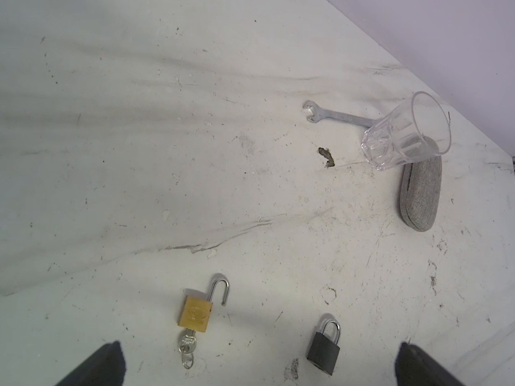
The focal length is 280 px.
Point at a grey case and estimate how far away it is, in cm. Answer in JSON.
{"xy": [420, 189], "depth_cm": 41.3}
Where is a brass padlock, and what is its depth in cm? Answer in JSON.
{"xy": [197, 309], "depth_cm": 24.5}
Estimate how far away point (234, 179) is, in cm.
30.4
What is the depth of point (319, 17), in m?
0.448
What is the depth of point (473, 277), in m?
0.492
